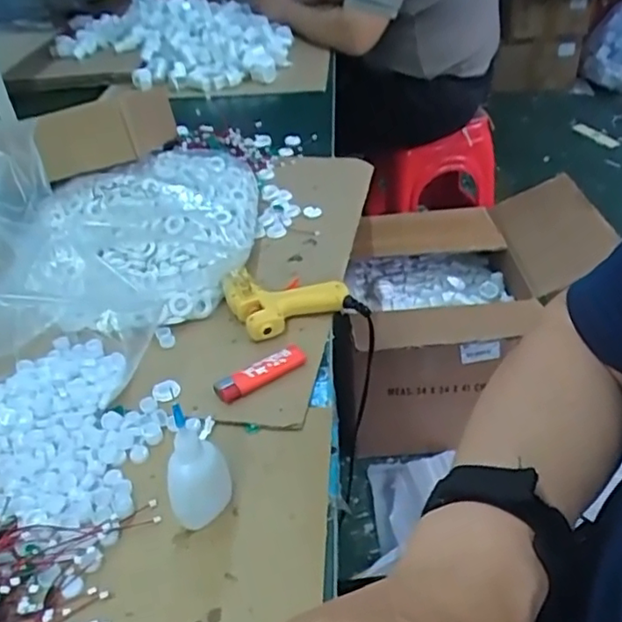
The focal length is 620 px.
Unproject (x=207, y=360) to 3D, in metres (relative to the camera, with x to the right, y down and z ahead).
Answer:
(-0.092, 0.044, 0.547)

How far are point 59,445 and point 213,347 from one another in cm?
15.6

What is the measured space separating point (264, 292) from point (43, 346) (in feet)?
0.683

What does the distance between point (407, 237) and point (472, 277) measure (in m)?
0.166

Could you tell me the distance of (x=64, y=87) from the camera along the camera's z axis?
1.197m

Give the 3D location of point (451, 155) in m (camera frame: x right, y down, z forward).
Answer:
(0.369, -0.408, 1.616)

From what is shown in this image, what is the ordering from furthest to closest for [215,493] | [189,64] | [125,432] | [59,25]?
1. [59,25]
2. [189,64]
3. [125,432]
4. [215,493]

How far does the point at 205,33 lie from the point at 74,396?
100.5 centimetres

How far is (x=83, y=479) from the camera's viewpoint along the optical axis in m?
0.447

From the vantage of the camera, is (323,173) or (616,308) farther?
(323,173)

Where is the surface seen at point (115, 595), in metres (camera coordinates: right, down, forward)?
(-0.123, 0.179, 0.389)

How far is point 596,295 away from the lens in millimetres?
405

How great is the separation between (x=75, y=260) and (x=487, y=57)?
126.6 centimetres

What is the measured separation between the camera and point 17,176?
0.612 m

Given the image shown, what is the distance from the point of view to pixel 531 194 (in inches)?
51.56

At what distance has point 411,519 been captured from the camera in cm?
119.7

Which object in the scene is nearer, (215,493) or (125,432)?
(215,493)

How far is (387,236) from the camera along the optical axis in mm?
1275

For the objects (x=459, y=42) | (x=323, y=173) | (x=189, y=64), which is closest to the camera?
(x=323, y=173)

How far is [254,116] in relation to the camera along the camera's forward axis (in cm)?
105.2

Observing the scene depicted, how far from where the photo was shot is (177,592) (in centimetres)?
39.2

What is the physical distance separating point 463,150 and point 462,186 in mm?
648

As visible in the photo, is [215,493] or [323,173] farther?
[323,173]
